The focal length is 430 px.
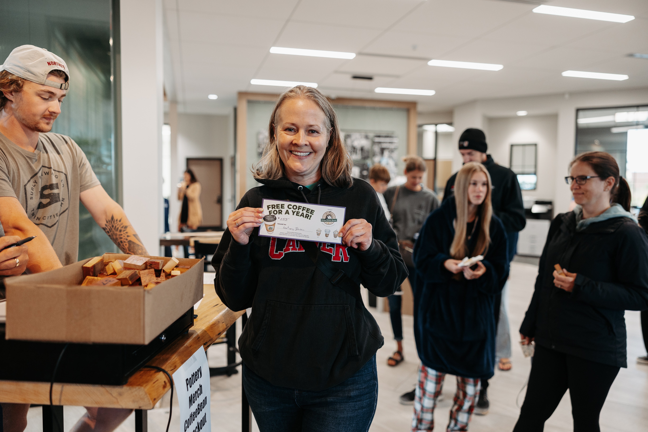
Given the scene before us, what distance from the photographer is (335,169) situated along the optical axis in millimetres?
1222

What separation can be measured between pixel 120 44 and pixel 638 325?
569 cm

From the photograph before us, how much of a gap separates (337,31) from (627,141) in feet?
20.4

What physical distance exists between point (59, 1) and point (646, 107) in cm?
897

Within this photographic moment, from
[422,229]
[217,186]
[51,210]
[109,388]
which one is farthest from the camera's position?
[217,186]

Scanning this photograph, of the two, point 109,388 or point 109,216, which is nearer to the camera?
point 109,388

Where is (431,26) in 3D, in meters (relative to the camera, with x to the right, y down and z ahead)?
(1.15, -2.03, 4.60)

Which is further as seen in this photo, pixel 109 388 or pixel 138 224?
pixel 138 224

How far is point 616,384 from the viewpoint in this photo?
125 inches

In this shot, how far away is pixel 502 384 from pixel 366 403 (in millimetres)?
2383

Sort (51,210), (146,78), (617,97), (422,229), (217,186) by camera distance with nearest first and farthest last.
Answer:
(51,210) → (422,229) → (146,78) → (617,97) → (217,186)

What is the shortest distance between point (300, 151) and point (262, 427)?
758mm

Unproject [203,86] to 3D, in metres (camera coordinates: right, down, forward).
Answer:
(-2.25, -2.43, 8.02)

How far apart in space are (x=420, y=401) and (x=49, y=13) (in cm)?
270

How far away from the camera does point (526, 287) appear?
20.7 ft

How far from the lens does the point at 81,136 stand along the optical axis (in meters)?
2.51

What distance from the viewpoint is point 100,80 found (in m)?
2.91

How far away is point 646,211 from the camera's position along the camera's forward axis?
320cm

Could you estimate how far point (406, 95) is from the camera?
27.6 feet

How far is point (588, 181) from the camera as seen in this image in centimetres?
183

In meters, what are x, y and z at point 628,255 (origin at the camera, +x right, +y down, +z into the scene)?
(1.21, 0.16, 1.71)

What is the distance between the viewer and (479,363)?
2107mm

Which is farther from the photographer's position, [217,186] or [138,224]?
[217,186]
